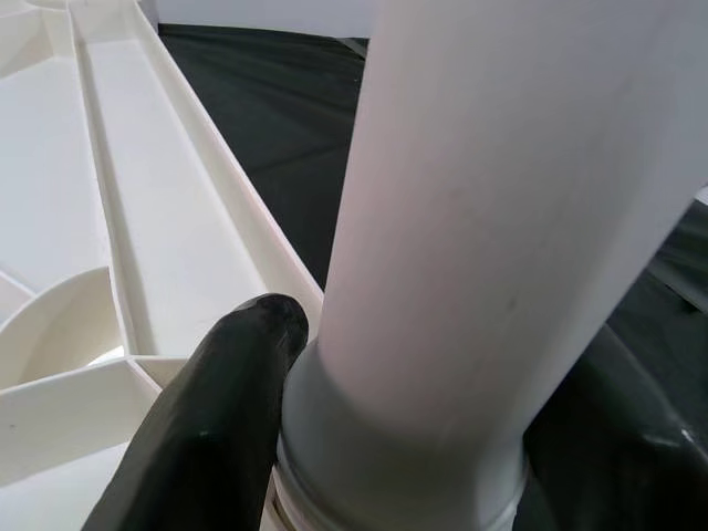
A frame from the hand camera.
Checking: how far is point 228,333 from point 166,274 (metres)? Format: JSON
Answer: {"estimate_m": 0.097}
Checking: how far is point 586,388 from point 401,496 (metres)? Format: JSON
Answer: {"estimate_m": 0.030}
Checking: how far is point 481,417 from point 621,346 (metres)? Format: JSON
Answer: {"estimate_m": 0.026}
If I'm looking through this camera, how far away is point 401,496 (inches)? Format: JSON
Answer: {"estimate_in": 2.5}
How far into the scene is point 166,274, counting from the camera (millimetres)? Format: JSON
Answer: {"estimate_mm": 156}
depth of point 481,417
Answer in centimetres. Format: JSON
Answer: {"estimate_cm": 5.7}
